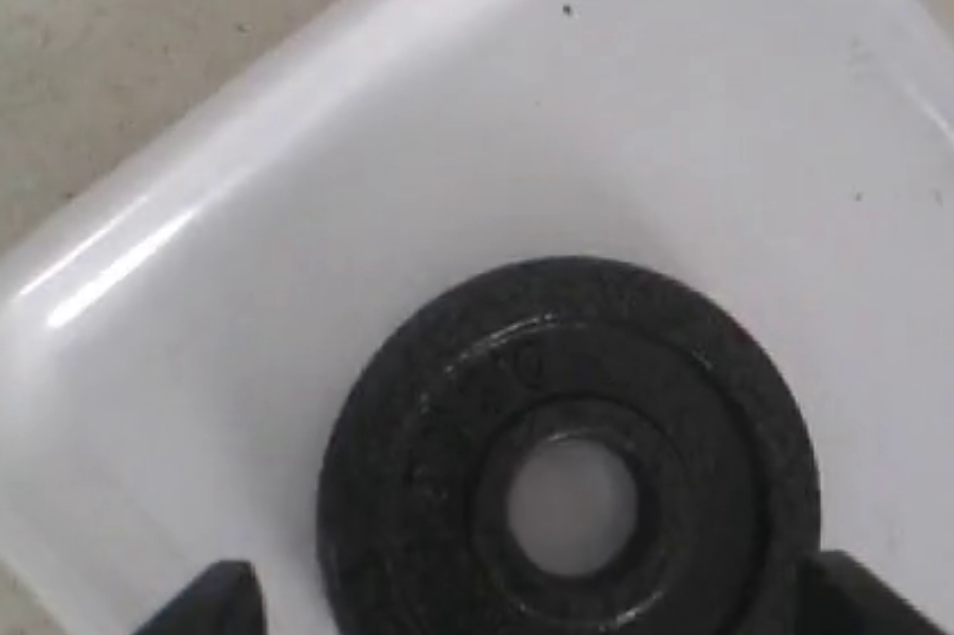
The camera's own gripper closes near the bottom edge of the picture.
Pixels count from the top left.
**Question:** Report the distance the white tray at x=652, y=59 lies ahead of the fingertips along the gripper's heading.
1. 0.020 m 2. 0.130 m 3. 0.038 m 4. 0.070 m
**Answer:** 2. 0.130 m

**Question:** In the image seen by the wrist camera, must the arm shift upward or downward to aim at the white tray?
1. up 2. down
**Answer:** 1. up

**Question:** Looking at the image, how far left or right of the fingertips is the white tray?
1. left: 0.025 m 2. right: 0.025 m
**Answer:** 2. right: 0.025 m

